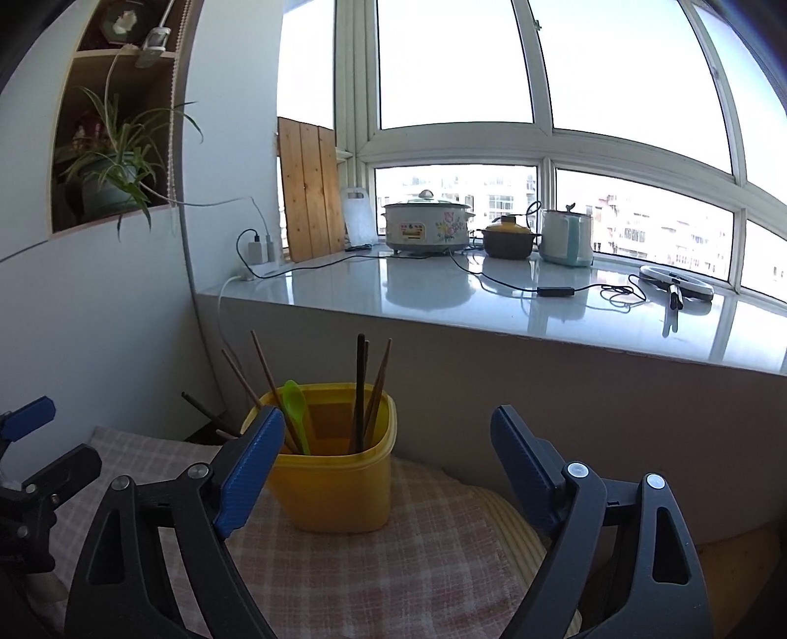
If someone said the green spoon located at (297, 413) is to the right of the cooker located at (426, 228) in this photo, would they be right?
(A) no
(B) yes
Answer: A
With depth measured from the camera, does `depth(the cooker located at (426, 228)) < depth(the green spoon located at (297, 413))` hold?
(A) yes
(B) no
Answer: B
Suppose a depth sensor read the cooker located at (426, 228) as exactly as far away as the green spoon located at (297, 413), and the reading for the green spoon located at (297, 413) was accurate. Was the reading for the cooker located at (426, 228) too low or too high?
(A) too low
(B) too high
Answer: A
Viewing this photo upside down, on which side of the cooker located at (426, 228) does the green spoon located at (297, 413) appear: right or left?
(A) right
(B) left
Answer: A
